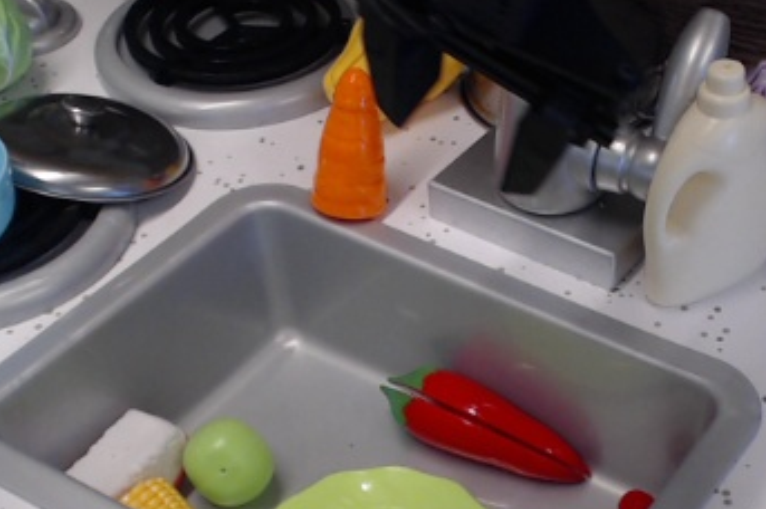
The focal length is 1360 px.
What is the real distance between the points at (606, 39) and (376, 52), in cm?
7.6
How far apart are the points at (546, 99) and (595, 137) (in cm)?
2.0
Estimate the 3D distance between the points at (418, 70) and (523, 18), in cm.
7.4
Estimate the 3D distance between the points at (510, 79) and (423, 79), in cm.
5.6
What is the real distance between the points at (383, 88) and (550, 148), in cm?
6.5
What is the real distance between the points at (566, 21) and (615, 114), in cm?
3.1
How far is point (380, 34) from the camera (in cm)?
42.3
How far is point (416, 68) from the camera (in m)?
0.454
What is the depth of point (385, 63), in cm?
43.4
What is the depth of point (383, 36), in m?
0.424
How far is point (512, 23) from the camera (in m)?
0.392
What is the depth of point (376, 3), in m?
0.417
